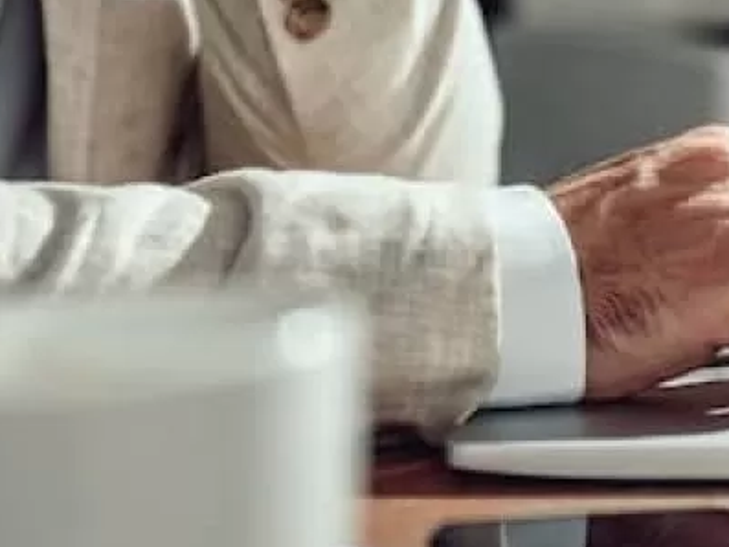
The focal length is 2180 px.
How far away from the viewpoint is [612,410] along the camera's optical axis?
0.64 m

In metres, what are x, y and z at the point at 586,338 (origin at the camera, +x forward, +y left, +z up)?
(0.65, -0.07, -0.02)

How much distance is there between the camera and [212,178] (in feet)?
2.11

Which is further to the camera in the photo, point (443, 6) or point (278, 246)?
point (443, 6)

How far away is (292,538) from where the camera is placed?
1.02 ft

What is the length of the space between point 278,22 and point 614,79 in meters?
1.11

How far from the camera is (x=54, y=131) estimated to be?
0.95m

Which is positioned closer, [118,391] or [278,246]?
[118,391]

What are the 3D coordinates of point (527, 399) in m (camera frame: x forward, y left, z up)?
(0.65, -0.05, -0.04)

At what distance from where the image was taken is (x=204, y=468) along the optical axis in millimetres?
298

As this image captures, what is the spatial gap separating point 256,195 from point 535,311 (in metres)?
0.09

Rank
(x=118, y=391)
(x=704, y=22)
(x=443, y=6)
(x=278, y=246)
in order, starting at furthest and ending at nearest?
(x=704, y=22) → (x=443, y=6) → (x=278, y=246) → (x=118, y=391)

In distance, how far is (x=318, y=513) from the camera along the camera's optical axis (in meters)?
0.32

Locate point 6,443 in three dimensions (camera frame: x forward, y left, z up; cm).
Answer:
(29, 5, -2)

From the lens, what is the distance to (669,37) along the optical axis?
2108 millimetres

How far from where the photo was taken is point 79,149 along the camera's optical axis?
95cm

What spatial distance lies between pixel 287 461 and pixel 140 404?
0.09 feet

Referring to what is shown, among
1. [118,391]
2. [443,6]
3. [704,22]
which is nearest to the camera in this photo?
[118,391]

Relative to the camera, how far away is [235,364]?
309 mm

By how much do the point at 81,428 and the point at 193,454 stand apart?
2 centimetres

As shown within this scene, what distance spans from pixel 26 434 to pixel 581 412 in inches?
14.7

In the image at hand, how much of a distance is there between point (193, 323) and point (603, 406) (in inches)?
12.9

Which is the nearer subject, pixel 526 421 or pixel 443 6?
pixel 526 421
